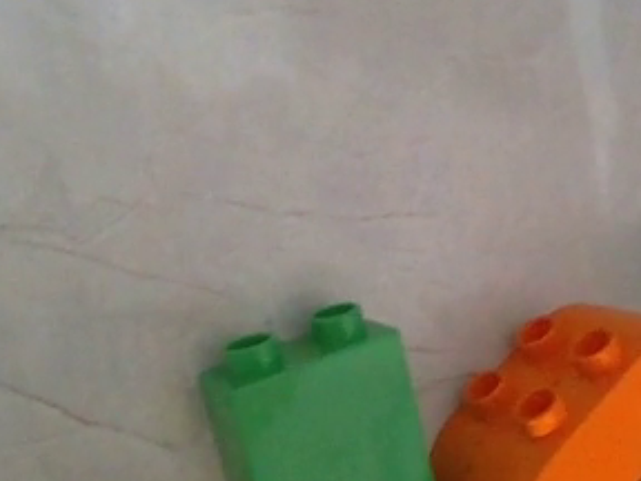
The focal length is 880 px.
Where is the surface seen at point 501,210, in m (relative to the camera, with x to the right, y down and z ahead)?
(0.037, -0.006, 0.174)

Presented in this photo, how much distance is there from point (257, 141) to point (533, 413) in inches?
2.70

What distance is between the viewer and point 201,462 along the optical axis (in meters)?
0.151

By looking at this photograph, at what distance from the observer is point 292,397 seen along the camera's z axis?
14.0cm

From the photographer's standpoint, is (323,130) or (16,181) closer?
(16,181)

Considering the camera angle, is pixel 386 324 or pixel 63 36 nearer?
pixel 63 36

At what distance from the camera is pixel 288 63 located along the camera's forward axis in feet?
0.502

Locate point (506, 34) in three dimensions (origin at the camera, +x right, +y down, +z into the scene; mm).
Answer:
(37, -41, 172)

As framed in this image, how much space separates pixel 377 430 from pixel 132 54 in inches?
2.84

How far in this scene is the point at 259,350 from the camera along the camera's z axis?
0.463 feet

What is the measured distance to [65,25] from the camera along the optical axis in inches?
5.42

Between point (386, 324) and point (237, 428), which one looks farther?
point (386, 324)

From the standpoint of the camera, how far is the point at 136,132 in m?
0.143

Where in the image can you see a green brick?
(323, 448)

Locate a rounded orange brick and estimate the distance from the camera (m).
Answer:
(577, 437), 0.146 m

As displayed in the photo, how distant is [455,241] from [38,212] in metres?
0.075

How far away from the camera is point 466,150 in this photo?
6.67 inches

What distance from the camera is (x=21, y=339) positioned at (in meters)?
0.138

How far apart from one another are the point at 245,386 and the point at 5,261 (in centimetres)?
4.0
